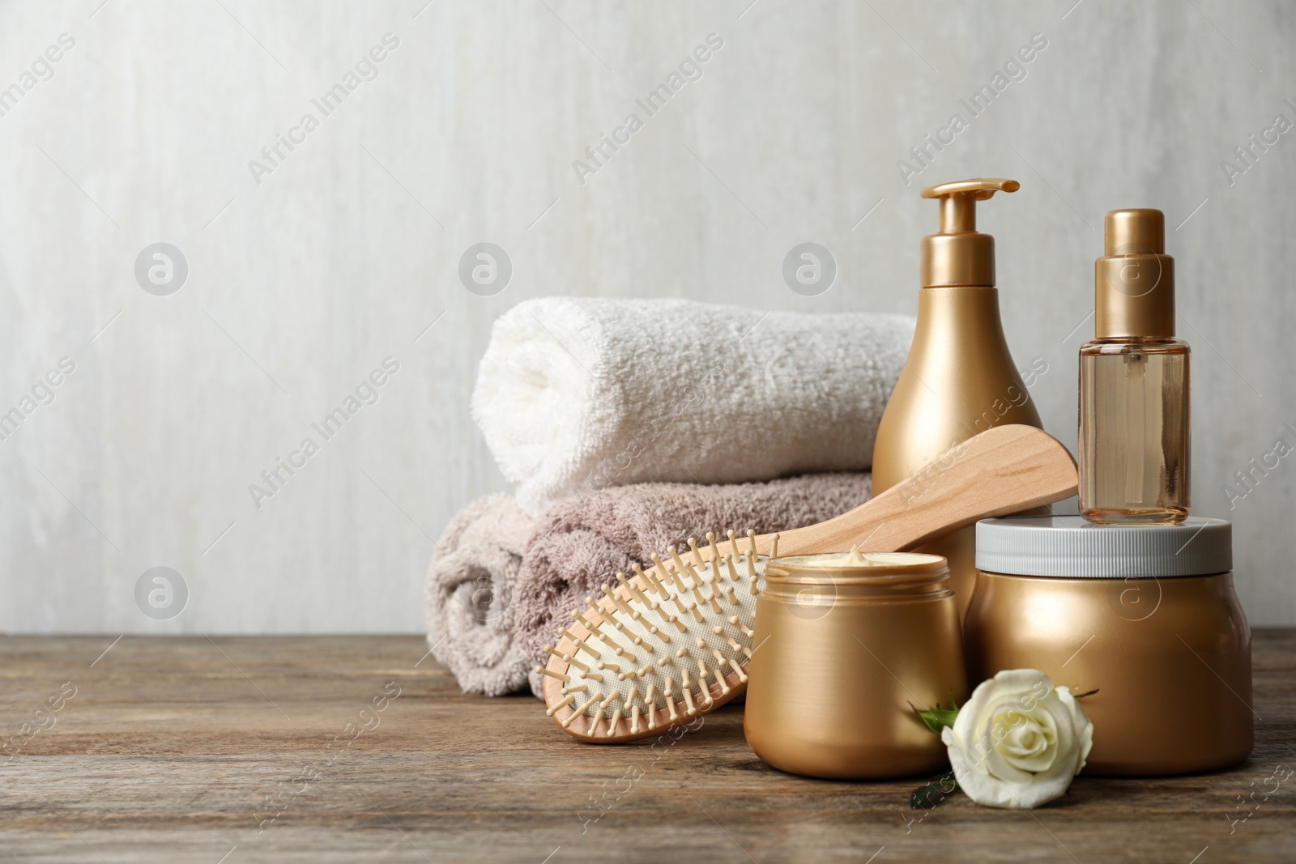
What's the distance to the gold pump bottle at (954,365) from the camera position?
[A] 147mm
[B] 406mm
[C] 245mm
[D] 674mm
[D]
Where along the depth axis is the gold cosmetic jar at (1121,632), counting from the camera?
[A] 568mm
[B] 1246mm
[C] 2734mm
[A]
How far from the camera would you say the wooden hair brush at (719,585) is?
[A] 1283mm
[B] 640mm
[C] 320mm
[B]
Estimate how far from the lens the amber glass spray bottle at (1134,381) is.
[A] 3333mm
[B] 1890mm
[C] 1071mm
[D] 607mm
[D]
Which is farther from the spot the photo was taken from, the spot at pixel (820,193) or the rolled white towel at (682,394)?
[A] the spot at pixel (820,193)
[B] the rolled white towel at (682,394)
[A]
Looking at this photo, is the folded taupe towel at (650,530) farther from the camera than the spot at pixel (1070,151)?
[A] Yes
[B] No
[B]
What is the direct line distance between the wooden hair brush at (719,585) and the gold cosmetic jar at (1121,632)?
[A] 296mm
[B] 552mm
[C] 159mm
[C]
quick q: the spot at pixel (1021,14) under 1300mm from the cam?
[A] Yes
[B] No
[A]
